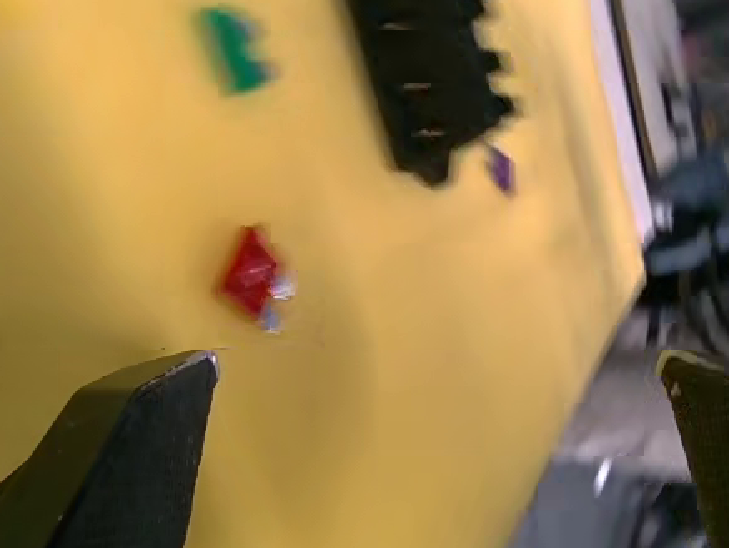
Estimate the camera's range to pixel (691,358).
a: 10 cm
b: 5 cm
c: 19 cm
a
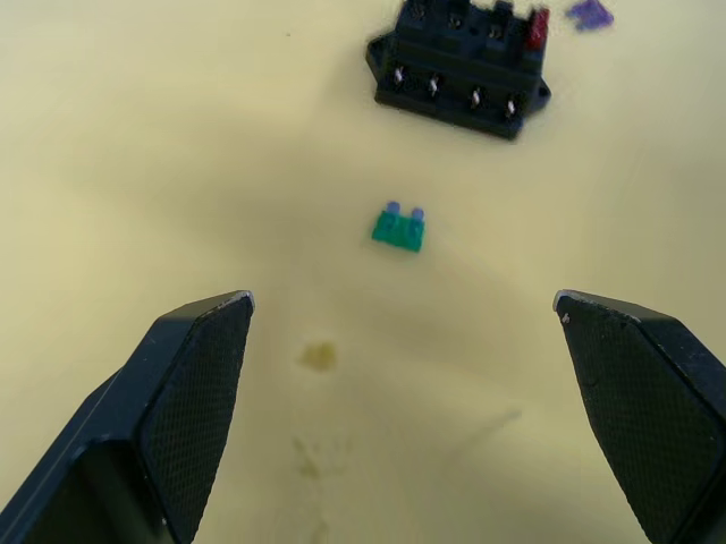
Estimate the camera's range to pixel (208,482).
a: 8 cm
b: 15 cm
a
